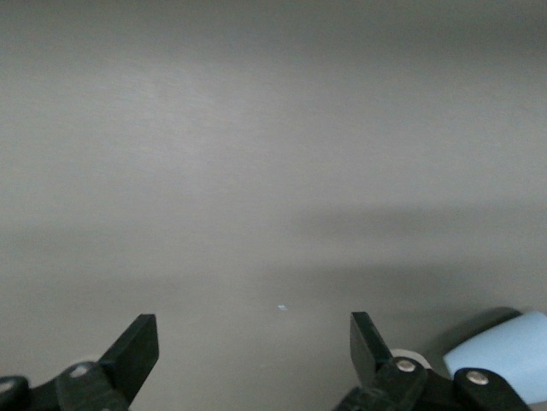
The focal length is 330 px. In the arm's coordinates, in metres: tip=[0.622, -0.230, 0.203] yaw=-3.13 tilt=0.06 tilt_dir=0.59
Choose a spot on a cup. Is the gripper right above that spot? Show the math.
Cup: pixel (503, 356)
Spot straight below the gripper: (276, 242)
Error right in the picture ≈ 0.226 m
Error up in the picture ≈ -0.108 m
Picture right, in the arm's axes = (cos(yaw), sin(yaw)) = (cos(-3.13), sin(-3.13)) = (-1.000, -0.012)
Picture up, in the arm's axes = (-sin(yaw), cos(yaw)) = (0.012, -1.000)
Move = error right · picture right + error up · picture up = 0.226 · (-1.000, -0.012) + (-0.108) · (0.012, -1.000) = (-0.227, 0.105) m
Target = tip + move = (0.622, -0.230) + (-0.227, 0.105) = (0.395, -0.125) m
Distance to move = √((-0.227)² + 0.105²) = 0.250 m
Lined up (within 0.02 m)? 0.250 ≥ 0.02, so no
